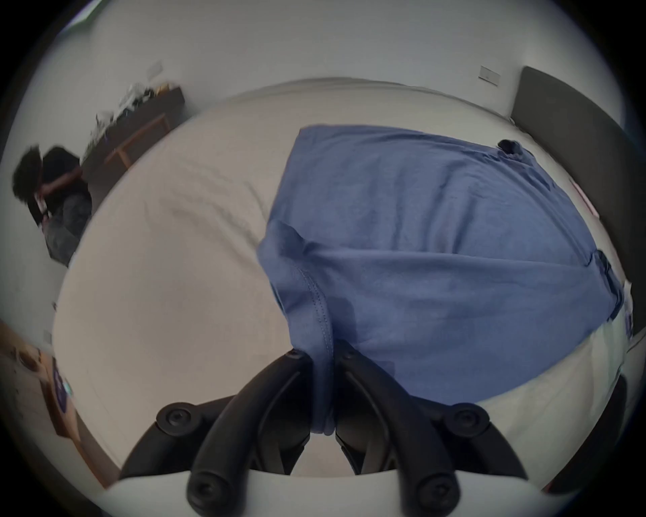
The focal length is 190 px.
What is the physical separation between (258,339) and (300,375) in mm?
66

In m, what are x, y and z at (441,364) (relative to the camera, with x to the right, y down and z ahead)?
(0.084, 0.074, 0.106)

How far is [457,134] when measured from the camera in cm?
31.2

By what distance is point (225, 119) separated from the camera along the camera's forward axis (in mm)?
465

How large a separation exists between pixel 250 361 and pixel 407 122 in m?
0.497

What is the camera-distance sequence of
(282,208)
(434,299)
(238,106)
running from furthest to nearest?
(238,106) → (282,208) → (434,299)

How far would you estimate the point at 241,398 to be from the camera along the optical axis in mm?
54

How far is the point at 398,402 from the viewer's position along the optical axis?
5.2 cm

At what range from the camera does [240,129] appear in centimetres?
36.9

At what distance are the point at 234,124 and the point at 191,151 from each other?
14.8 cm

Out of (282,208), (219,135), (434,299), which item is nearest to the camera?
(434,299)

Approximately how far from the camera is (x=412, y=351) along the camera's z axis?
0.113 meters

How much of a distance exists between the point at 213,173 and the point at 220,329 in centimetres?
25.3

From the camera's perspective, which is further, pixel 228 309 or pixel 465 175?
pixel 465 175

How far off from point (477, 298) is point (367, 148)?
0.249 m

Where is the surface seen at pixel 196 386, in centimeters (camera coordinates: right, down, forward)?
(-10.2, 10.2, 10.8)

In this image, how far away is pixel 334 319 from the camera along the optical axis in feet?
0.420

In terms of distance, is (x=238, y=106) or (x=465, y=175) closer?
(x=465, y=175)

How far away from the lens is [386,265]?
0.140 m

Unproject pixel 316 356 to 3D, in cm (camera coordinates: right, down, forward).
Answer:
(-0.3, 5.1, 9.2)

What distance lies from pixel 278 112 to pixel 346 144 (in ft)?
1.007

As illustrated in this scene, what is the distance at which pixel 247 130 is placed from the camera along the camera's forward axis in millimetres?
355
